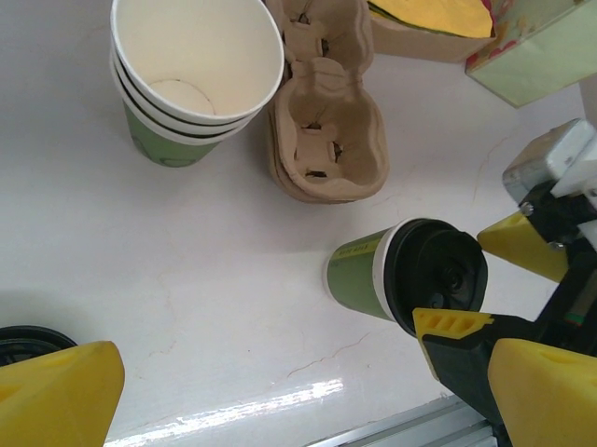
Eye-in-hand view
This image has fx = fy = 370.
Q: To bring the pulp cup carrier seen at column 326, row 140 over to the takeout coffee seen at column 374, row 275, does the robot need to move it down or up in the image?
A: down
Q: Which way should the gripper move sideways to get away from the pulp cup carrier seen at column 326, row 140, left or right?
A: left
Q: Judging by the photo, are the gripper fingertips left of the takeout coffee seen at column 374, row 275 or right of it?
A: left
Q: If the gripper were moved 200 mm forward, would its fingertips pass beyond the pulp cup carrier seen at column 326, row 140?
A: nope
